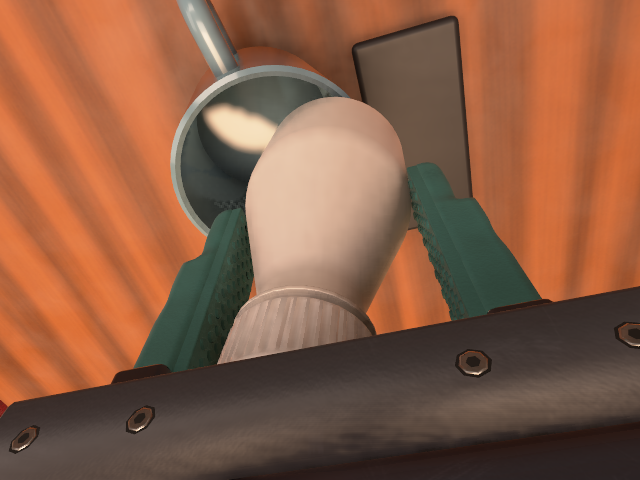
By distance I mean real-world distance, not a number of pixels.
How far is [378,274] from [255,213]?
0.042 meters

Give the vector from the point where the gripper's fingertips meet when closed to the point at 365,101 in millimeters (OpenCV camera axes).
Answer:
(24, -72, 97)

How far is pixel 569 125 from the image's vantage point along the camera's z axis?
10.38 inches

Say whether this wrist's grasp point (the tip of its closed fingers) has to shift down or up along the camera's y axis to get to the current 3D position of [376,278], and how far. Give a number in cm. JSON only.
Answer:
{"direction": "down", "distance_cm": 2.1}

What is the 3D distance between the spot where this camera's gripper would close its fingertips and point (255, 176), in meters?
0.030

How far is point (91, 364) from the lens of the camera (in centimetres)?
39.2

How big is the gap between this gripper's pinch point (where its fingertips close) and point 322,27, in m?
0.137

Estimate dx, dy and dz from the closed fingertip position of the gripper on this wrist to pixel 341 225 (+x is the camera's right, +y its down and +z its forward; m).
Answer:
(0.003, 0.007, -0.043)

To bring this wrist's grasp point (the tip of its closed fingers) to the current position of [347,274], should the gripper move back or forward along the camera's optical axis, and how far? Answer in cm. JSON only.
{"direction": "back", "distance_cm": 5.1}

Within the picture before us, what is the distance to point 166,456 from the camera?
58 millimetres

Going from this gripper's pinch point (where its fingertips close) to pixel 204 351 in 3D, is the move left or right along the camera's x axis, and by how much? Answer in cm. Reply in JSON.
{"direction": "left", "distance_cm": 3.1}

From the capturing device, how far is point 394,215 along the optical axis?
0.128 meters

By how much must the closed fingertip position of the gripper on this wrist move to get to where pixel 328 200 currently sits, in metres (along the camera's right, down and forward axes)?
(-0.001, 0.000, -0.038)

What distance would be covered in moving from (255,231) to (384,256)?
1.50 inches

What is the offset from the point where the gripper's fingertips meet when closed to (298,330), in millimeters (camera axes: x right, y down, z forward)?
(-7, 27, -75)

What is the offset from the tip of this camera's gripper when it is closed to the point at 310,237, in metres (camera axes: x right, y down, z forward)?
(-0.006, 0.010, -0.047)

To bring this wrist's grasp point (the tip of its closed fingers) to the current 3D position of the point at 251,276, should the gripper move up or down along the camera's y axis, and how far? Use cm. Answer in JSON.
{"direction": "down", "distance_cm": 2.3}

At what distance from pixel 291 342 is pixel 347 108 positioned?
10.8 centimetres

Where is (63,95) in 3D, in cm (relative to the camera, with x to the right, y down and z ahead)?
(-15.8, -8.9, 25.7)

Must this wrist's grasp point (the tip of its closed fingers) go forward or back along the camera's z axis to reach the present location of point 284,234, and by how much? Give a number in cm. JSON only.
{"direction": "back", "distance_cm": 4.3}
